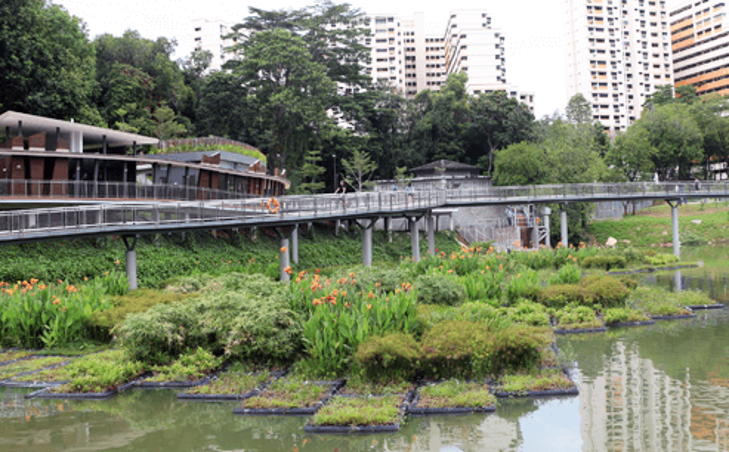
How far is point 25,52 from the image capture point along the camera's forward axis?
1605 inches

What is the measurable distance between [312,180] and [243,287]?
4650 cm

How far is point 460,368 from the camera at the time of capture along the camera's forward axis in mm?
12017

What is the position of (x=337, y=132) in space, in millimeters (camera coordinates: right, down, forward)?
(-2469, -8886, 59160)

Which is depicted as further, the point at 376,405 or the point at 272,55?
the point at 272,55

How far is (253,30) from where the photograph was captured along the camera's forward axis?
67.5 metres

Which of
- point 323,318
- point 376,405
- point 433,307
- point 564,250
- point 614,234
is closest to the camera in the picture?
point 376,405

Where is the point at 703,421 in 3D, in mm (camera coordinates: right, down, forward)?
(5219, 3022, 9423)

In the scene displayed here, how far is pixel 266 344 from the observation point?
43.0 ft

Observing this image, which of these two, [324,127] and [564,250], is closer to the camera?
[564,250]

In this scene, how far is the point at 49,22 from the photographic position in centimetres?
4403

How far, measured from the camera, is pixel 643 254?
35.9 m

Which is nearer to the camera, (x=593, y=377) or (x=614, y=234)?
(x=593, y=377)

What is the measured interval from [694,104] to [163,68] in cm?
6063

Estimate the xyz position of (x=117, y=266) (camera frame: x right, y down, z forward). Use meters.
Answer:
(-10.08, 1.64, 26.66)

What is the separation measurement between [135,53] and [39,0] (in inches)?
782

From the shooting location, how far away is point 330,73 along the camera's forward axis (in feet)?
223

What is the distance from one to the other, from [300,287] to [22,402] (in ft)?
19.4

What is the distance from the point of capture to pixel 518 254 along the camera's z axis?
1287 inches

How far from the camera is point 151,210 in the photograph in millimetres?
24473

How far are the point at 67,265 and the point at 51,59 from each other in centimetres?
2335

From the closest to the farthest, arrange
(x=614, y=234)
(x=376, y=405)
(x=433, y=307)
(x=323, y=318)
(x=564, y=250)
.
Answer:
(x=376, y=405) → (x=323, y=318) → (x=433, y=307) → (x=564, y=250) → (x=614, y=234)

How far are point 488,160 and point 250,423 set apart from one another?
62344 millimetres
